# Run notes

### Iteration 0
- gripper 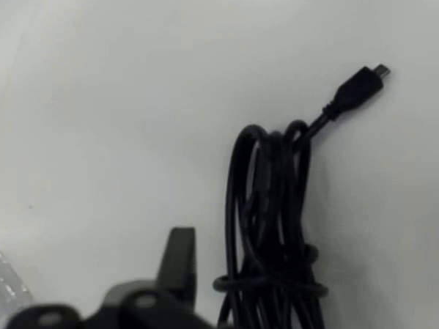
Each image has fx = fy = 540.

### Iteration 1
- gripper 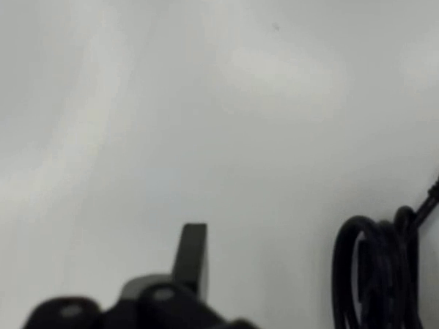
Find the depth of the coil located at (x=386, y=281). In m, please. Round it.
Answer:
0.19
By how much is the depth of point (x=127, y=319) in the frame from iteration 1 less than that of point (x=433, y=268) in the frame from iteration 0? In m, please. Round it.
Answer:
0.13

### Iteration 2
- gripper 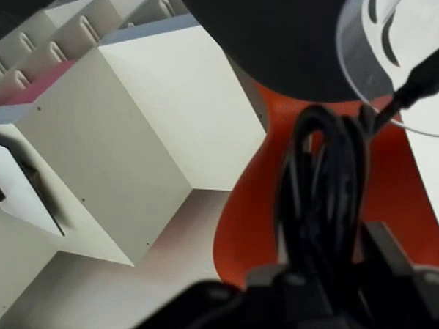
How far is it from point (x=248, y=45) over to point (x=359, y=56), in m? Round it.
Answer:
0.56

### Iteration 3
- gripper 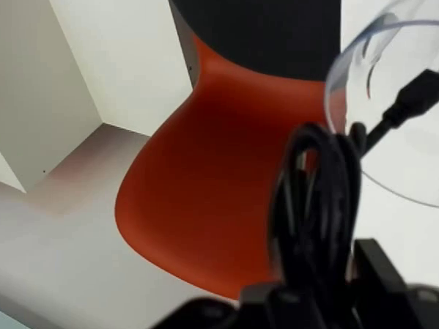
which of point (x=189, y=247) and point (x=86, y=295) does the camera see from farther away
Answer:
point (x=86, y=295)
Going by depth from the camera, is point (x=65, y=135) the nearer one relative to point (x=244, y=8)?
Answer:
no

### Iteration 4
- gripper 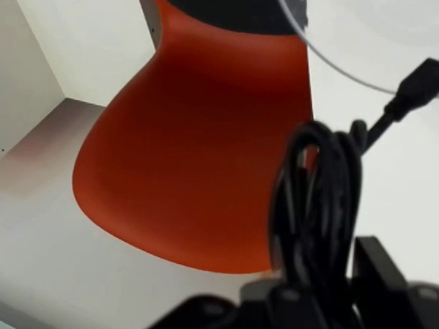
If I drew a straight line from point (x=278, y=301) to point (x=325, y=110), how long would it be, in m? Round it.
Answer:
0.34
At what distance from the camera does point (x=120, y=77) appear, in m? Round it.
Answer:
1.18
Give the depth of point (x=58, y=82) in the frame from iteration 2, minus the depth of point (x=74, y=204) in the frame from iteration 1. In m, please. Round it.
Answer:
0.88
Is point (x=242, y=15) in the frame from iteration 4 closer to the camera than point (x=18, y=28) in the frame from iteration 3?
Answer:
yes
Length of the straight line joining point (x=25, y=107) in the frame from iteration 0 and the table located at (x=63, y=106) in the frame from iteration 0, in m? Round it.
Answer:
0.02
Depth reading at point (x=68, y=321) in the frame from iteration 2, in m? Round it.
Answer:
1.37
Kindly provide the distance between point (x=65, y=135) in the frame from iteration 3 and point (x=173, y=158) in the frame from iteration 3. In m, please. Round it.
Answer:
0.60
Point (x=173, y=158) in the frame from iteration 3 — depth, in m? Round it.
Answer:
0.79
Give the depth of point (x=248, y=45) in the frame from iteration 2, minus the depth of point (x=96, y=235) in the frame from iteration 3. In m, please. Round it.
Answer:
-0.39
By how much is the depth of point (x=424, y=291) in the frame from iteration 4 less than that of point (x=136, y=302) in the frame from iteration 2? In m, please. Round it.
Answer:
1.20
